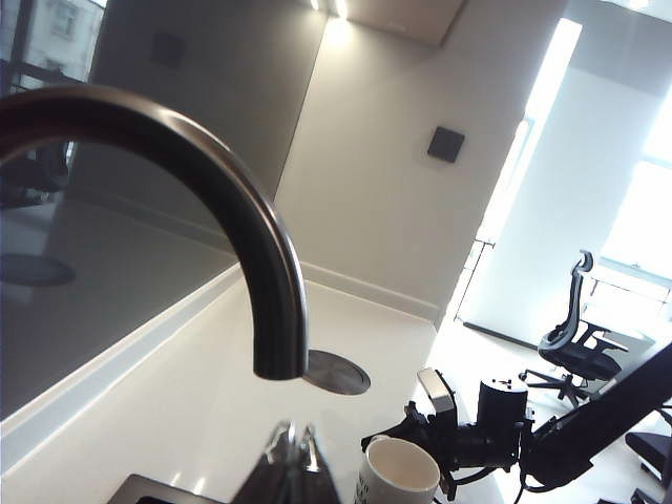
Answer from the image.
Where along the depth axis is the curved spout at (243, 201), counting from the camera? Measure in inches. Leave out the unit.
7.5
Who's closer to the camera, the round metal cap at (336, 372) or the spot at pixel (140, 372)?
spot at pixel (140, 372)
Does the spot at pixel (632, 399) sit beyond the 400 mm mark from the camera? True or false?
True
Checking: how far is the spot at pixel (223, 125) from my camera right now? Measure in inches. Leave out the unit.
32.1
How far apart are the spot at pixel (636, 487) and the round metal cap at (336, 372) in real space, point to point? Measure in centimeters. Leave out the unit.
230.9
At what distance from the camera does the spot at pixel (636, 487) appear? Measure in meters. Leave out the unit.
2.401
